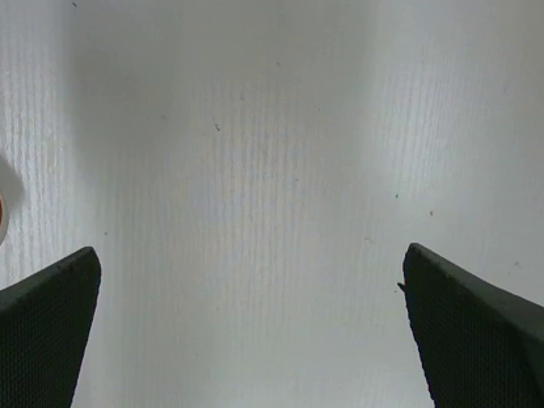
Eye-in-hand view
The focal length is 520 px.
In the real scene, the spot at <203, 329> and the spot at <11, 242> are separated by 11.5 cm, point to point.
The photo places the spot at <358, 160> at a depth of 29.6 cm.
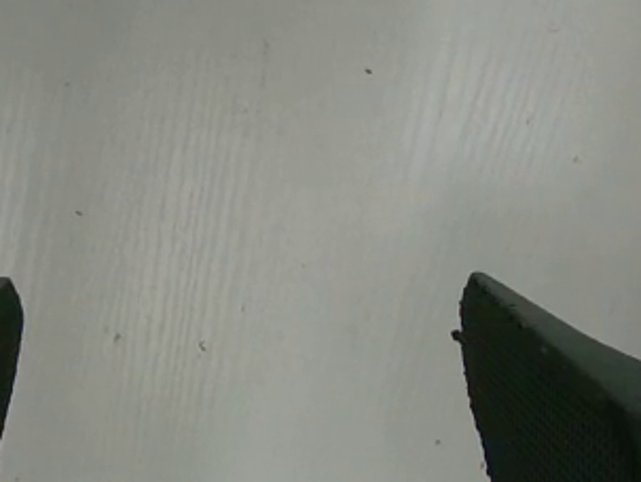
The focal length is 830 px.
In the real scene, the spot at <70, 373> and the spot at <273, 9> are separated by 13.9 cm, point to point.
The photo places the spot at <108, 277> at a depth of 27.0 cm.
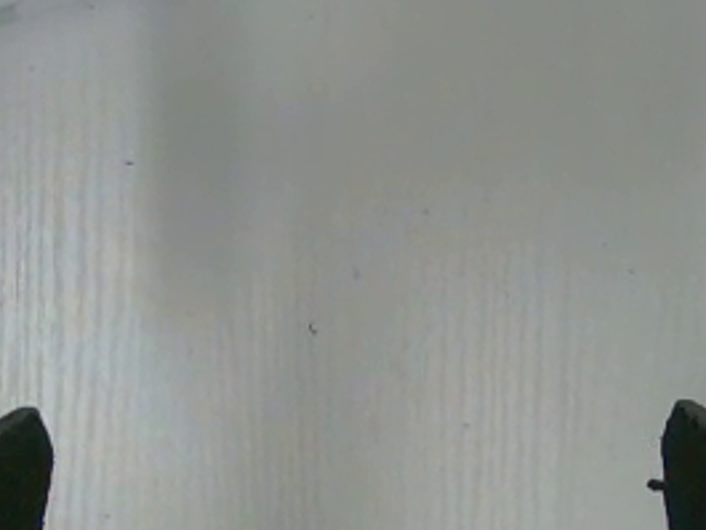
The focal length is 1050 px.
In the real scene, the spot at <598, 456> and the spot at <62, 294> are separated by 16.2 cm, point to point.
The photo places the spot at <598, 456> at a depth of 31.1 cm.
